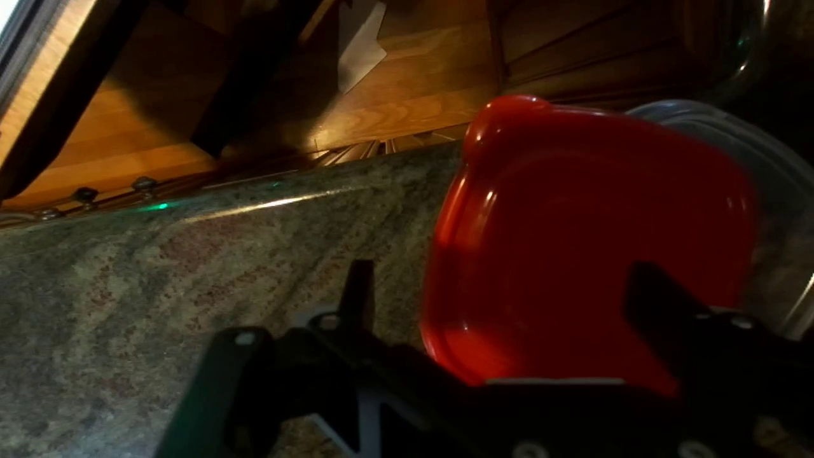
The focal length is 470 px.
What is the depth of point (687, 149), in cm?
22.4
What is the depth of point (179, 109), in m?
1.119
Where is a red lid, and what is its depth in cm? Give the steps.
Location: (589, 193)
Edges: (436, 227), (740, 288)
Apparent size = √((740 - 436)² + (288 - 227)²) = 310 px
Real size ≈ 15.7 cm
Distance from the camera = focal length · real size / apparent size = 470 · 15.7 / 310 = 23.8 cm
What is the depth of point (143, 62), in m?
1.089
